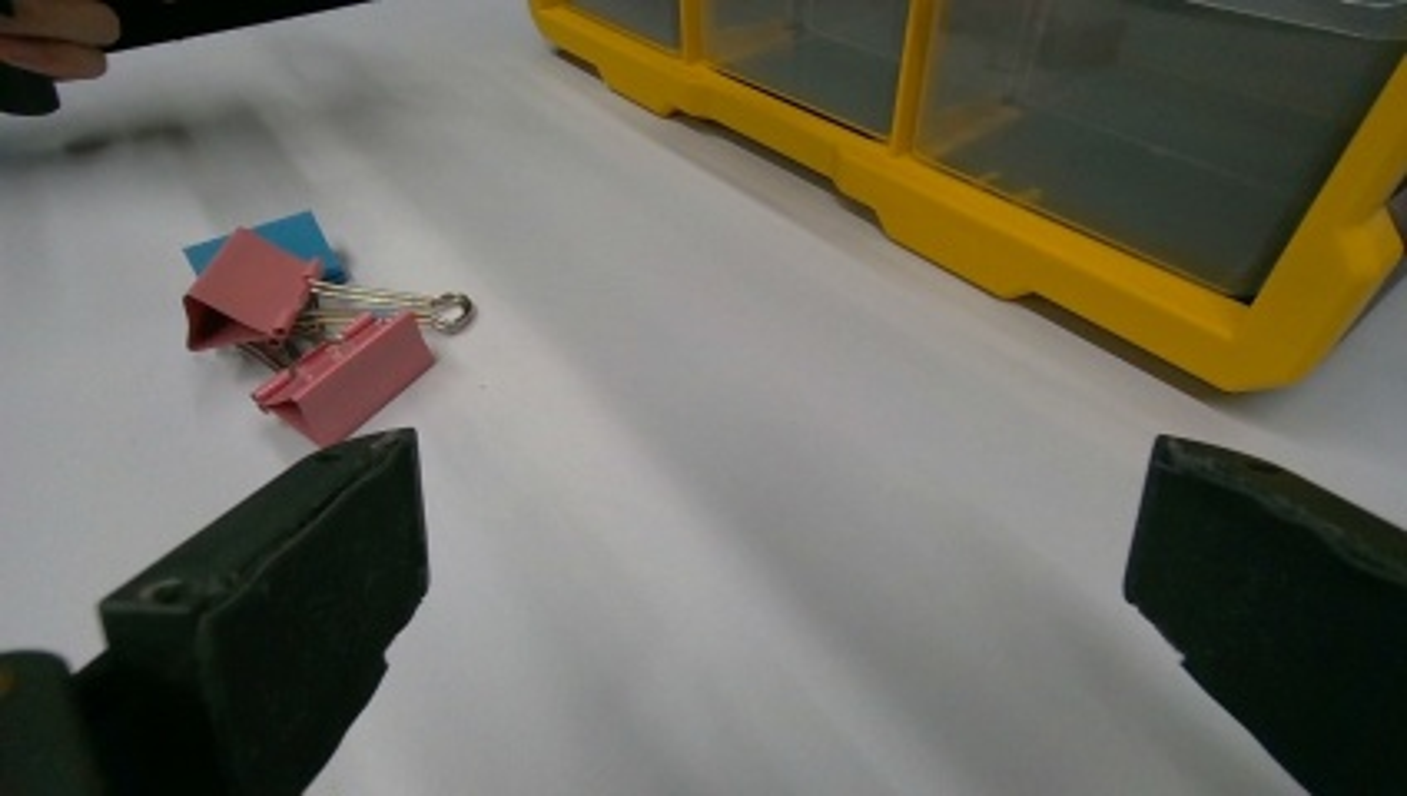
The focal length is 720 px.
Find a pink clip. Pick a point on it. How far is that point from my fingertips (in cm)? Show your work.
Where the fingertips would meet: pixel (760, 440), depth ≈ 11.2 cm
Pink clip: pixel (360, 369), depth ≈ 20.0 cm
Ahead = object depth − fingertip depth = 20.0 − 11.2 = 8.8 cm
Right of the fingertips ≈ -10.4 cm
Down from the fingertips ≈ -1.4 cm
Straight-line distance = √(ahead² + right² + down²) = √(8.8² + (-10.4)² + (-1.4)²) = 13.7 cm
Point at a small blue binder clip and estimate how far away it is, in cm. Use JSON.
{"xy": [296, 233], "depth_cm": 24.7}
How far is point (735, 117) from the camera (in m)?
0.300
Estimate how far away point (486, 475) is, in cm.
18.8
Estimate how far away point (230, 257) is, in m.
0.218
